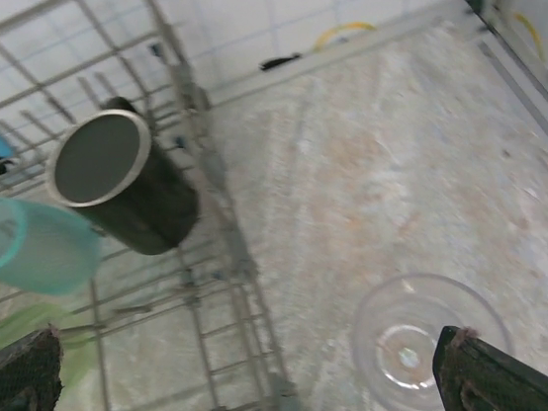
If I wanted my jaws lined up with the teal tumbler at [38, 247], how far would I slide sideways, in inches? Left: 6.0 in
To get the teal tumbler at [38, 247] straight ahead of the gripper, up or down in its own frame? Down
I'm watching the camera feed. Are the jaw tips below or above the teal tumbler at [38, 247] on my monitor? Below
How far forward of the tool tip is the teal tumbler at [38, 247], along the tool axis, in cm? 16.9 cm
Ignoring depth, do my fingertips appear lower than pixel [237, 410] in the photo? No
